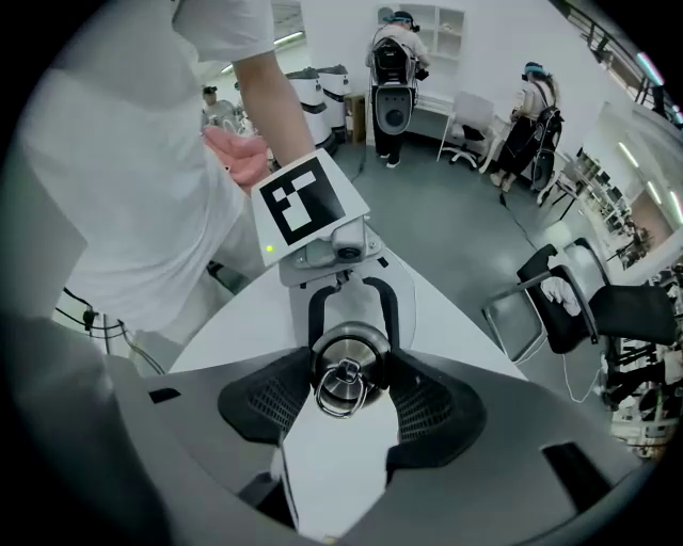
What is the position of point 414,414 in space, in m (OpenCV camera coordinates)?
(0.034, 0.072, 0.063)

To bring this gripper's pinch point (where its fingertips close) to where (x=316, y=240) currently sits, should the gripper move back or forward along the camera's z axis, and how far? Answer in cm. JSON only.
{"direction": "forward", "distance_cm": 2.6}

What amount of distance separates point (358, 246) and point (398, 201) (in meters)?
1.522

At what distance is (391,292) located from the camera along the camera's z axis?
14.0cm

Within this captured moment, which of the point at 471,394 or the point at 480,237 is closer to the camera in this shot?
the point at 471,394

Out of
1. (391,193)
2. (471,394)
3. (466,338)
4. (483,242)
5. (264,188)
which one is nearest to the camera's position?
(471,394)

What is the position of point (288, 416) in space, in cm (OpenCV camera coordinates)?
(-3.2, 7.7, 6.7)

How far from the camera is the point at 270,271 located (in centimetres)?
28.6

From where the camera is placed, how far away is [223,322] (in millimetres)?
248

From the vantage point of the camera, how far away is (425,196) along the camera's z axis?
4.587 ft

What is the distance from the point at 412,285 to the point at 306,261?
0.095 m

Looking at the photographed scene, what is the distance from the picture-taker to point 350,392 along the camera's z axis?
84 mm

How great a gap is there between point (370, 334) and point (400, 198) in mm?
1591

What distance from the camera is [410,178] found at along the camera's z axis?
1.532m

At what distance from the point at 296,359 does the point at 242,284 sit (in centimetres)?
129.6

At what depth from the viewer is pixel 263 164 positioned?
1362mm

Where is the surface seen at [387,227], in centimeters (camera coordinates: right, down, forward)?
(32.9, -37.7, 128.9)

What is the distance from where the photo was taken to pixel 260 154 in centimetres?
130.6

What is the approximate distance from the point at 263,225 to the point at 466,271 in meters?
1.345

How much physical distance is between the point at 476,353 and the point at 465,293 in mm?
1027

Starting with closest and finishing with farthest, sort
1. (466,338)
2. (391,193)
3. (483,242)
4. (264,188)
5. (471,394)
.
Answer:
(471,394) < (264,188) < (466,338) < (483,242) < (391,193)

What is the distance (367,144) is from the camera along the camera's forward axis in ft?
6.480

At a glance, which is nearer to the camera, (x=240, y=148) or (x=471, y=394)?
(x=471, y=394)

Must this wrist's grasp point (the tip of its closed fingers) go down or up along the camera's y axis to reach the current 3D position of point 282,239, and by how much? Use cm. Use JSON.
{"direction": "up", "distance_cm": 7.8}

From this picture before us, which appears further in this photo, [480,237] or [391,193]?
[391,193]

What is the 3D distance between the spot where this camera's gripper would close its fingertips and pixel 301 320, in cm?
4.8

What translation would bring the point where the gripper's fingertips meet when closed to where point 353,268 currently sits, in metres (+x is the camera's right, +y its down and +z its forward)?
(0.012, -0.057, 0.033)
